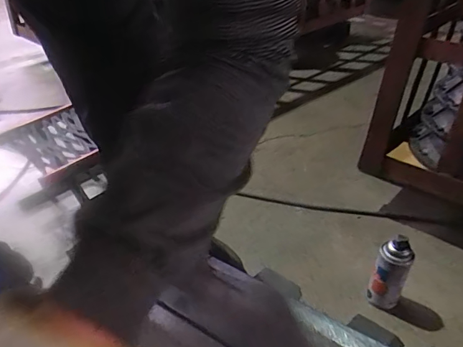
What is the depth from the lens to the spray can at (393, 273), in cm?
86.3
